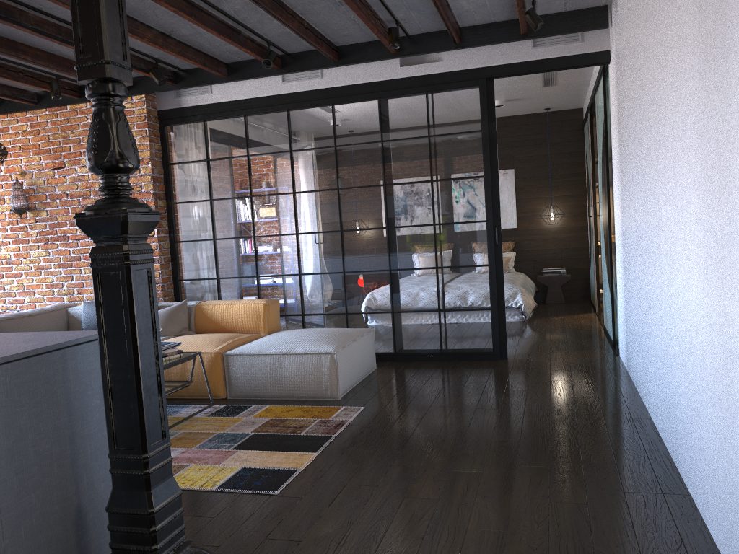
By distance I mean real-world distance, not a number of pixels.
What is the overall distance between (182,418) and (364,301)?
2.05 metres

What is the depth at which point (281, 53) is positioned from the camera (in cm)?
545

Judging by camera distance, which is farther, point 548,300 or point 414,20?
point 548,300

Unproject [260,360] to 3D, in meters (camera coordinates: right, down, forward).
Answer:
(-0.78, 0.57, 4.61)

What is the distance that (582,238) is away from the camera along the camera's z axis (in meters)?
9.19

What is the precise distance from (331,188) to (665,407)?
347 cm

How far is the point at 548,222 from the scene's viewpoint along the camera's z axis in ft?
30.5

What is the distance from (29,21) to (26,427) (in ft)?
10.6

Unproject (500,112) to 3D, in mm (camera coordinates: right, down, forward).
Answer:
(1846, -2373, 9020)

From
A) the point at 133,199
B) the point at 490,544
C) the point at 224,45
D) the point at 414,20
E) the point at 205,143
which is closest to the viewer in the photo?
the point at 133,199

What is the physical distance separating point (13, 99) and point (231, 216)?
89.8 inches

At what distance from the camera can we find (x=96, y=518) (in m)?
2.31

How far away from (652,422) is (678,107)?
72.1 inches

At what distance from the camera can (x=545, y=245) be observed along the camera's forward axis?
30.6 ft

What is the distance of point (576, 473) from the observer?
2.90 metres

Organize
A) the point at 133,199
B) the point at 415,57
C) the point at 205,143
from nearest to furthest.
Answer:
the point at 133,199 → the point at 415,57 → the point at 205,143

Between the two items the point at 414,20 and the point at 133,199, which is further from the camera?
the point at 414,20

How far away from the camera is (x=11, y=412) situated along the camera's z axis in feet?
6.48

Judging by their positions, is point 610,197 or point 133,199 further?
point 610,197

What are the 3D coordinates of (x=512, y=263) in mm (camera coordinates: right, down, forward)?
(2051, -252, 9209)

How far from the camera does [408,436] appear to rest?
11.8ft

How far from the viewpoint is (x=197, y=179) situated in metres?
6.10

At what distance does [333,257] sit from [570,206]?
4.76 meters
